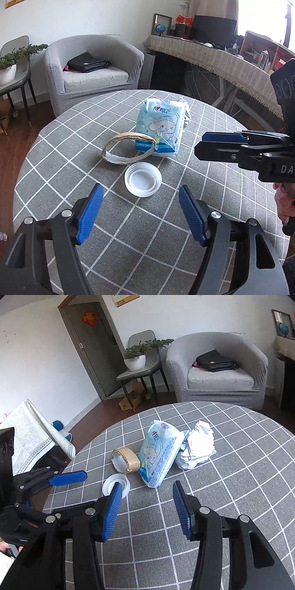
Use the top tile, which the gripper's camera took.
Seen from the camera, of the grey checked cloth at (198,254) and the blue tissue pack at (162,127) the further one is the blue tissue pack.
In camera coordinates, the long cloth-covered sideboard at (221,58) has a depth of 0.647 m.
Side to side, the width of the white plastic lid at (143,180) is about 0.041 m.
Measured in 3D, the distance from the blue tissue pack at (162,127) to the grey checked cloth at (198,254) is 0.153 m.
